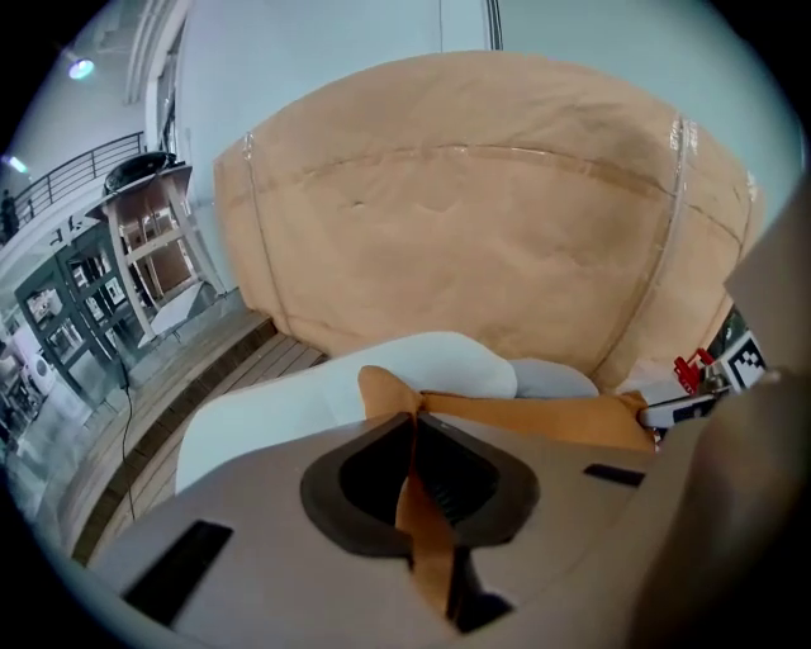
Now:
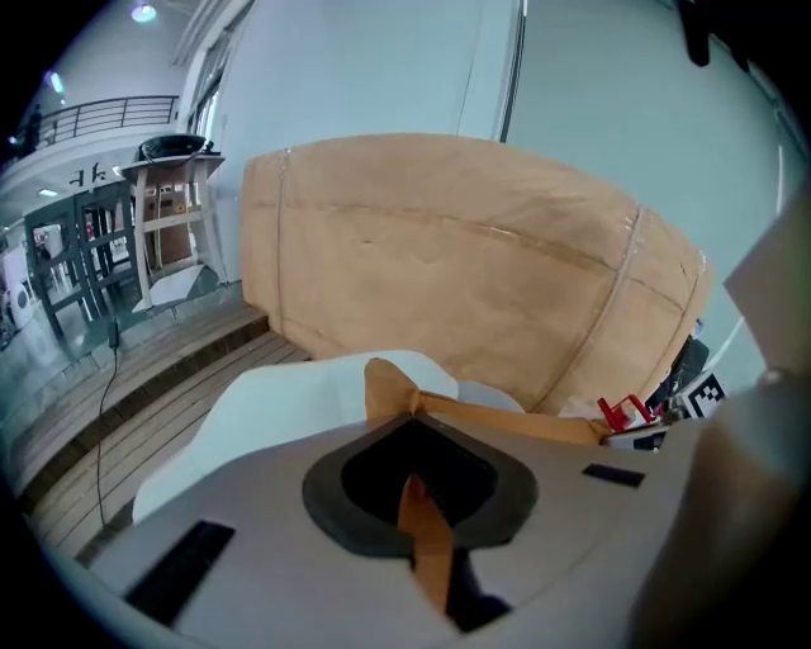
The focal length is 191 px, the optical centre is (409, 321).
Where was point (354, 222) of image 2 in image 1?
[337, 184]
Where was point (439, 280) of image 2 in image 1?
[458, 231]
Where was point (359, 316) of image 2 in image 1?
[367, 296]
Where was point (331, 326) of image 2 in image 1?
[339, 315]
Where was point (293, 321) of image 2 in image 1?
[298, 317]
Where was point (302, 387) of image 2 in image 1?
[279, 419]
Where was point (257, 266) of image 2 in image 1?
[249, 267]
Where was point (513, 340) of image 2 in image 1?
[564, 295]
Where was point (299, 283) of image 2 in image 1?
[294, 274]
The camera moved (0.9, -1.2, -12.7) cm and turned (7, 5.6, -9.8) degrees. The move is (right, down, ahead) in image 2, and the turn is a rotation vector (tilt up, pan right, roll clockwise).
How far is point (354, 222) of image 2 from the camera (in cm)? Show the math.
Same point in image 1: (337, 184)
Lens distortion: too large to triangulate
Estimated depth ~ 57.2 cm
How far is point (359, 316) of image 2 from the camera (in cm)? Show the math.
Same point in image 1: (367, 296)
Lens distortion: small
With the camera's turn undone = (367, 296) rotated by (-7, -5.6, 9.8) degrees = (351, 311)
Shift in x = 351 - 359 = -8 px, too small to triangulate
Estimated depth ~ 70.5 cm
